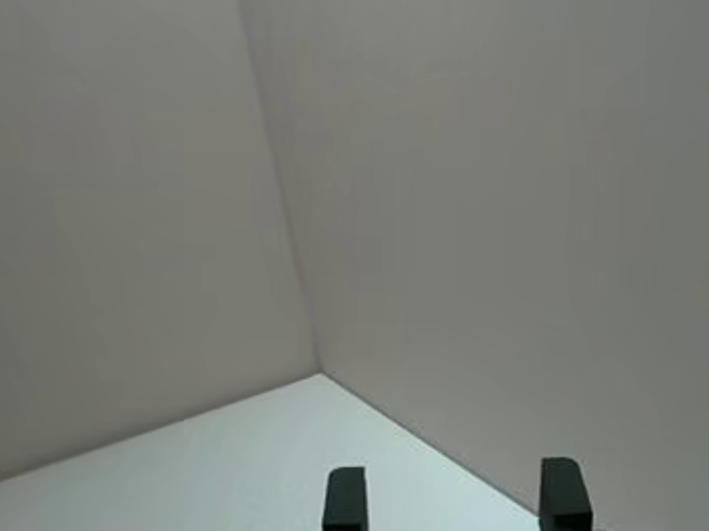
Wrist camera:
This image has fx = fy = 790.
> Can you measure point [82, 270] to point [266, 298] (meters)? Number only.
0.197
> Tell me the distance between the camera and point [670, 476]. I need it in meters. Number only.
0.420
> If I'm looking through this camera, how far away is point [244, 508] (meters)? Number only.
0.675
> Can you tell if point [330, 372] is closer to the camera than point [44, 58]? (yes/no)
No
> What is the distance between the camera and point [266, 298] (meters)? Number only.
0.914
> Please report the distance between the lens and point [82, 270]. I need it in meters. Number only.
0.839
